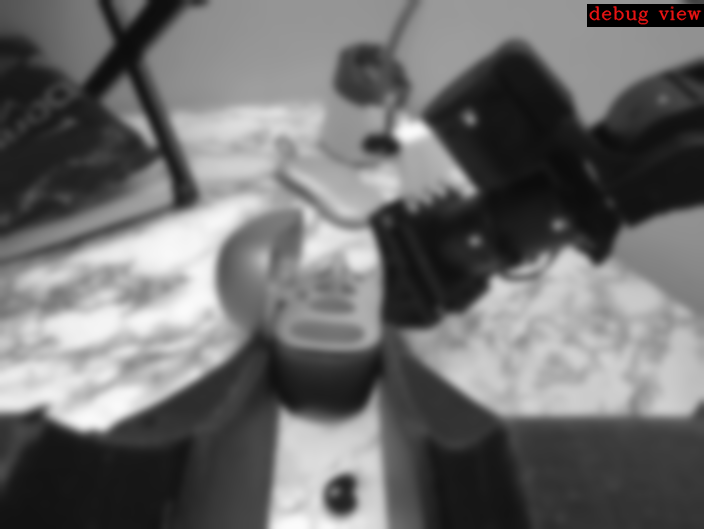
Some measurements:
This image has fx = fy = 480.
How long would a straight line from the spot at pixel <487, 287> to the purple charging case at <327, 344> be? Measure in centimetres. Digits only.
29.5
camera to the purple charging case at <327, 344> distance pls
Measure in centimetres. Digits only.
11.4
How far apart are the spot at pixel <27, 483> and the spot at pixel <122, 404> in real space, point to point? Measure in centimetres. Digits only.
34.1
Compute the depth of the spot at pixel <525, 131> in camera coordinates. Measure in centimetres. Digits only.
26.8
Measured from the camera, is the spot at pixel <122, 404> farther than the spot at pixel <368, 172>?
No.
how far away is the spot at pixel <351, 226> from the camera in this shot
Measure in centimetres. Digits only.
58.0
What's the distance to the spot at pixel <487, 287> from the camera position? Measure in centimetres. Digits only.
38.6
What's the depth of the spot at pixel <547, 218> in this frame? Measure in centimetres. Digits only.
28.6
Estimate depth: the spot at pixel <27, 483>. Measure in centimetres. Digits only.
3.6
